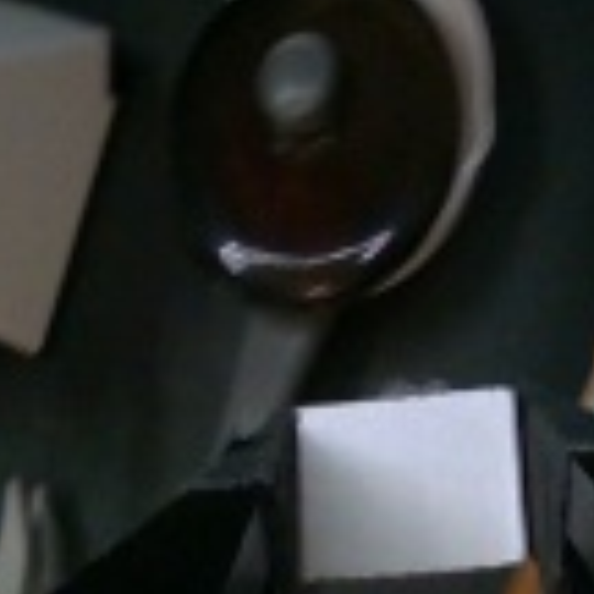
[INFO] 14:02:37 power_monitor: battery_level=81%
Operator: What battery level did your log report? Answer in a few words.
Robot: 81%
Operator: Determine whether the small dark pan seen at 332,107 is positioned at a distance of less than 7 inches from the camera. (Y/N)
Robot: N
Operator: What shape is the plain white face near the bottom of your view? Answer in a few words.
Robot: Roughly rectangular
Operator: Relative to the camera, is the spot at 558,459 nearer than the spot at 514,228? (Y/N)
Robot: Y
Operator: Could you tell me how far apart the small dark pan seen at 332,107 and the spot at 189,404 really are? In inches, please. Just the number.
Robot: 4.3
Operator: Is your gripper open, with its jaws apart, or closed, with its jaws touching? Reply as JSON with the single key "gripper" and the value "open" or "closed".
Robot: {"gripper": "open"}
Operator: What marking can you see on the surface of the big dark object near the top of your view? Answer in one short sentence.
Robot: It has a bright, curved streak of reflected light near its lower edge.
